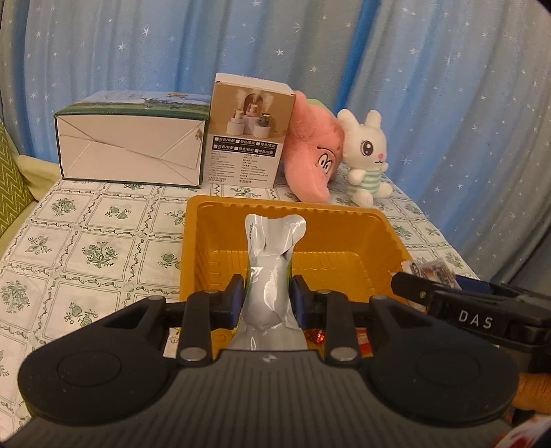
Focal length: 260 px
Given the silver pouch @ (272, 262) and the yellow tray @ (344, 220), the farther one from the lens is the yellow tray.
The point at (176, 34) appears at a camera distance of 548 millimetres.
The image puts the point at (376, 308) at a depth of 83 millimetres.
